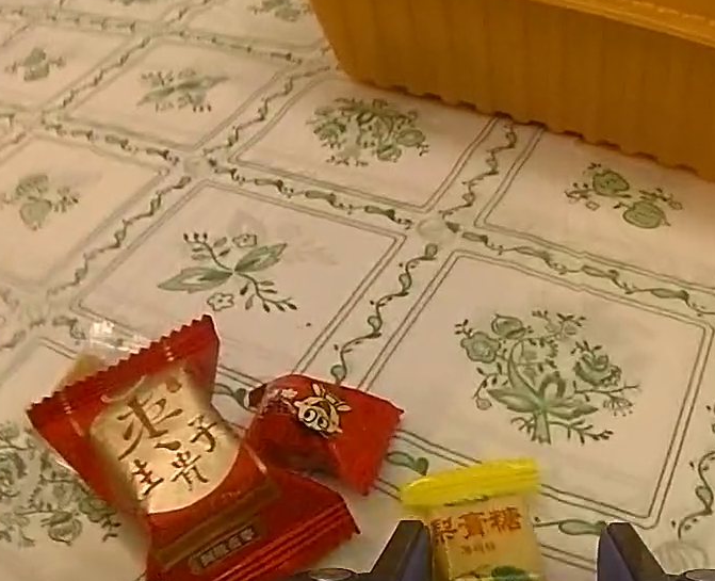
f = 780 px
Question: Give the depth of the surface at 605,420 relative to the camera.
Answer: Depth: 0.20 m.

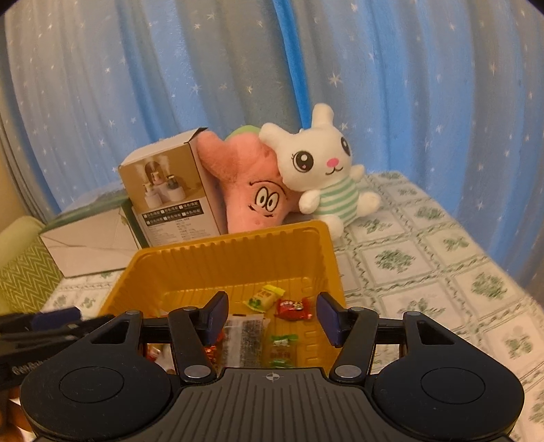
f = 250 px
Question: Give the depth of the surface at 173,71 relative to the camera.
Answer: Depth: 0.55 m.

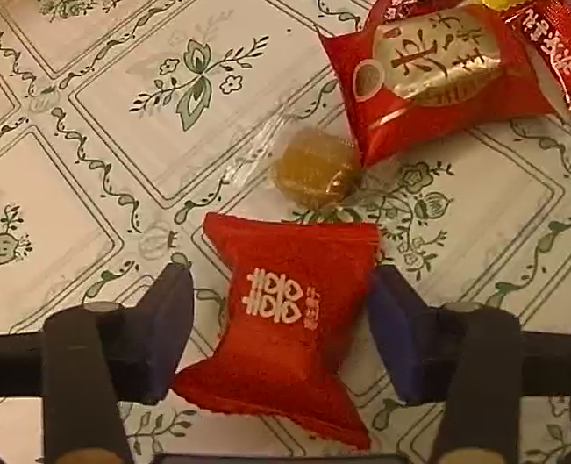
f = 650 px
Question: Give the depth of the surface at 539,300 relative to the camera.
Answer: Depth: 0.17 m.

